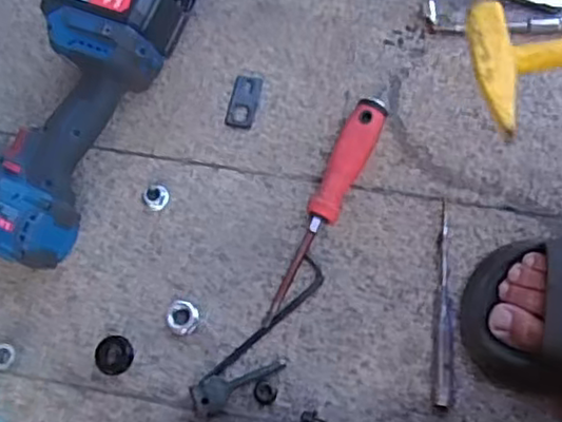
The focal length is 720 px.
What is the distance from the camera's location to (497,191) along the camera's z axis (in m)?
0.614

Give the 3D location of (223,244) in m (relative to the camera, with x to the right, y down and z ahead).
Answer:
(-0.049, 0.028, 0.612)

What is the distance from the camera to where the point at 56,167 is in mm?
572

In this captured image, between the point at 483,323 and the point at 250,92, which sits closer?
the point at 483,323

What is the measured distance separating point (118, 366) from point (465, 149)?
34.4cm

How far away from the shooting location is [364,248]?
1.986 feet

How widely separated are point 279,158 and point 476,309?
20.6 cm

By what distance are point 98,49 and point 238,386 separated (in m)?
0.290

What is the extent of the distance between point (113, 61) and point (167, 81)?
93mm

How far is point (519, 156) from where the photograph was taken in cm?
62.0

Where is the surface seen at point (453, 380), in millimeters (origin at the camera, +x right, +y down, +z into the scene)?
(135, 131, 573)

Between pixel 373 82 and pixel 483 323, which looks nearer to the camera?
pixel 483 323

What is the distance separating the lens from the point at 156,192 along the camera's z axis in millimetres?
619

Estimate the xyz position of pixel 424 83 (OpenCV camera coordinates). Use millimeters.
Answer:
(131, -116, 647)

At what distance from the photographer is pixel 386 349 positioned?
0.584 m

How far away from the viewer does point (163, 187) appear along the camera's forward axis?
62.4cm

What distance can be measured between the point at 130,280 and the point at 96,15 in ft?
0.722

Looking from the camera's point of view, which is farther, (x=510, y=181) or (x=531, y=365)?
(x=510, y=181)

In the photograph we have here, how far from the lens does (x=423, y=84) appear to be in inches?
25.45

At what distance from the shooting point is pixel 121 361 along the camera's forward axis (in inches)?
23.04

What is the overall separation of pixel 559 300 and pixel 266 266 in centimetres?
22.9
